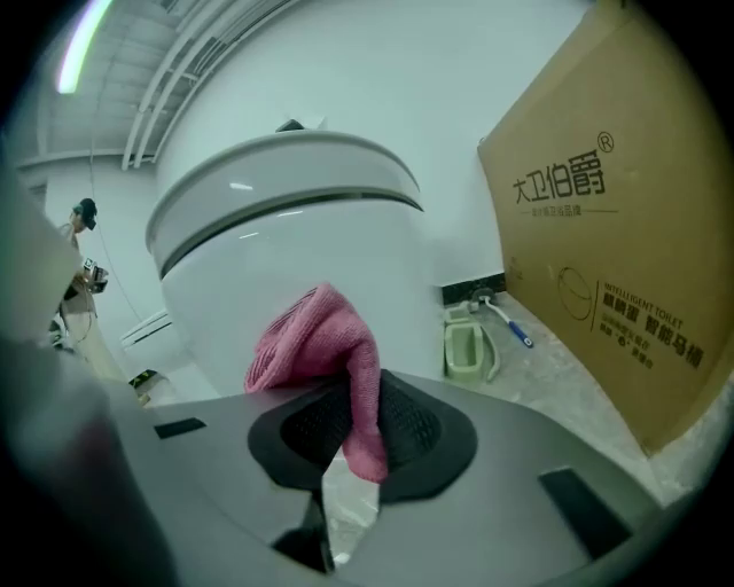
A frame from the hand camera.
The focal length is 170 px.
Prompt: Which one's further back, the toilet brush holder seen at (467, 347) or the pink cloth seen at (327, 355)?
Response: The toilet brush holder

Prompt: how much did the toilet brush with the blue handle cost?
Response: Can't tell the brush's price from a photo.

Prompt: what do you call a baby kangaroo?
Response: A baby kangaroo is called a joey.

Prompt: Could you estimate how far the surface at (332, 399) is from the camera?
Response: 8.0 cm

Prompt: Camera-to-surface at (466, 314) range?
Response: 46.2 cm

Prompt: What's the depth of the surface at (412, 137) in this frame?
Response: 59.4 cm

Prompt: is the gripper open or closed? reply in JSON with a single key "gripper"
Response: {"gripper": "closed"}

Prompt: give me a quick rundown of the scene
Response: A gripper is in front of a large white toilet in a room with white walls and exposed pipes overhead. A big cardboard box with Chinese text stands on the right, with a brush and a pale green container on the floor near it. A person in a dark cap is off to the left.

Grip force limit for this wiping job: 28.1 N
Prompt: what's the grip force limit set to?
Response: The grip force limit is 28.1 N.

